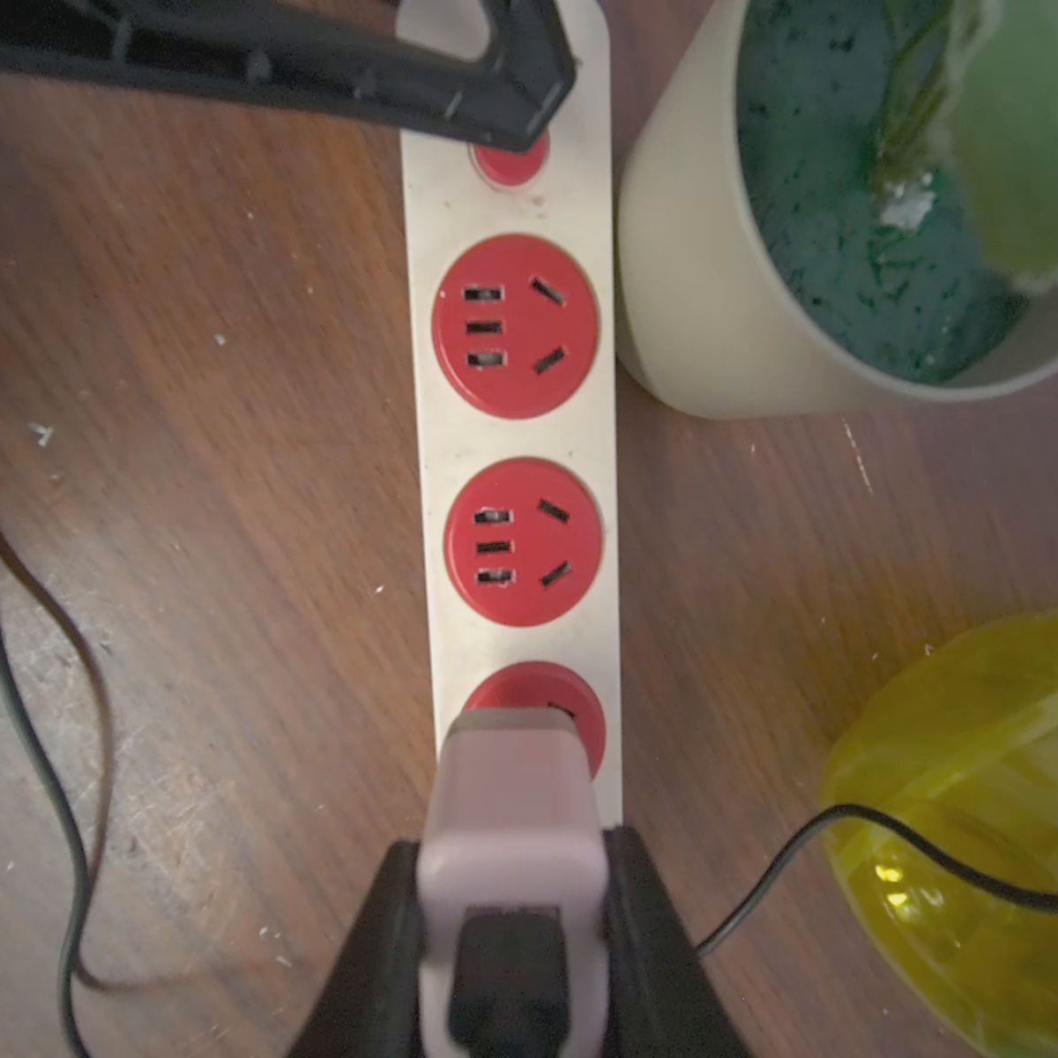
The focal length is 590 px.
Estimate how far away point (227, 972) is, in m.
0.170
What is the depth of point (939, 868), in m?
0.134
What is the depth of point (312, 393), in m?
0.158
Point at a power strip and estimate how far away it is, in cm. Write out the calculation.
Pixel: (557, 207)
Edges: (417, 416), (615, 412)
Size in the image = sqrt((615 - 417)^2 + (416 - 412)^2) = 198 px
Real size: about 4.2 cm
Distance = focal length * real size / size in the image = 590 * 4.2 / 198 = 12.5 cm
